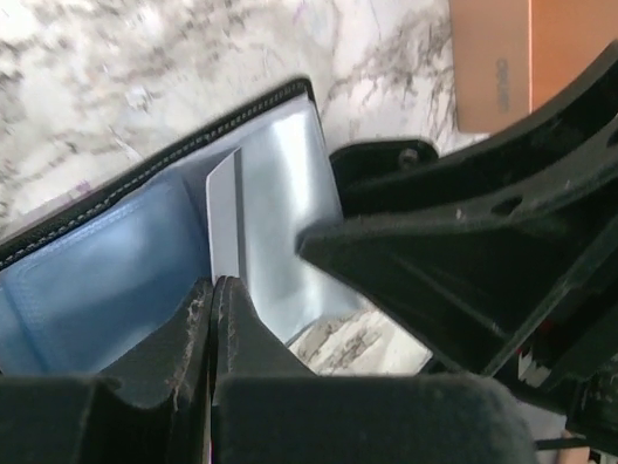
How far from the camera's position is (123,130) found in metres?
0.14

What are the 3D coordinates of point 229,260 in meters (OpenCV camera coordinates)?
(-0.029, 0.010, 0.180)

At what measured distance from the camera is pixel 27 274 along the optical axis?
0.12m

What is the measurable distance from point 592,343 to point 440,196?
0.07 m

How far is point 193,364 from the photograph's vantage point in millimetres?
81

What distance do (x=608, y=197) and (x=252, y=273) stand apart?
0.375 feet

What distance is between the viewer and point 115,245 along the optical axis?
0.478ft

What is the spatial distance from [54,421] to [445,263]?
162 millimetres

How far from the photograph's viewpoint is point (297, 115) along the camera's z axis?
19.0 centimetres

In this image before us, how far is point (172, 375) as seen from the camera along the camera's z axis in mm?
76

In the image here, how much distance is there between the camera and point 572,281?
0.514 feet

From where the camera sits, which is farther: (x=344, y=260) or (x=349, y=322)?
(x=349, y=322)

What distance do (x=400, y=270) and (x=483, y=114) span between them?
0.560 ft

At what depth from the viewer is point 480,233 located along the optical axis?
0.17m

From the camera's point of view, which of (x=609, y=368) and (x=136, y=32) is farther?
(x=609, y=368)

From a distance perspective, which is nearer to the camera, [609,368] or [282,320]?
[282,320]

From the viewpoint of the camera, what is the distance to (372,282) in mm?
198

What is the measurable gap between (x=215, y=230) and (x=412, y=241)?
0.07 metres

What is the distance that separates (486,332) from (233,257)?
0.09 metres

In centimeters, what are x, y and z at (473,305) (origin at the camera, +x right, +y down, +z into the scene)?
(5.6, 2.5, 18.3)

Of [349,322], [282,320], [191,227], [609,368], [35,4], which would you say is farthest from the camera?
[609,368]

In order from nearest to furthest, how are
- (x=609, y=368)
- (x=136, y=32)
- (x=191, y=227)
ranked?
(x=136, y=32)
(x=191, y=227)
(x=609, y=368)

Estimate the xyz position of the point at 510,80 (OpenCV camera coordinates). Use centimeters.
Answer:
(11.2, -8.6, 30.0)
